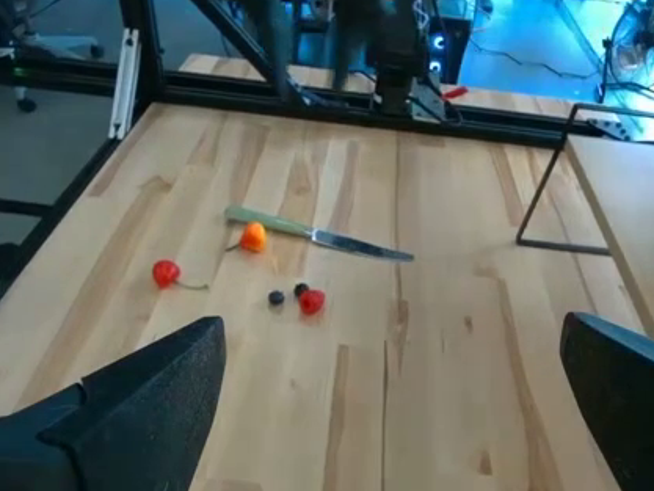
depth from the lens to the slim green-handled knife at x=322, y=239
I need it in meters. It's roughly 0.573 meters from the lens.
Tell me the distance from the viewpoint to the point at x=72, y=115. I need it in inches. It's about 93.2 inches away.
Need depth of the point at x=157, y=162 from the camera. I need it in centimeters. Estimated at 66.6 centimeters.
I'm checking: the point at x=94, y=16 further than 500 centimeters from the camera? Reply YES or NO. NO
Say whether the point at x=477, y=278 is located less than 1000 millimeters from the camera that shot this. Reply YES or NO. YES
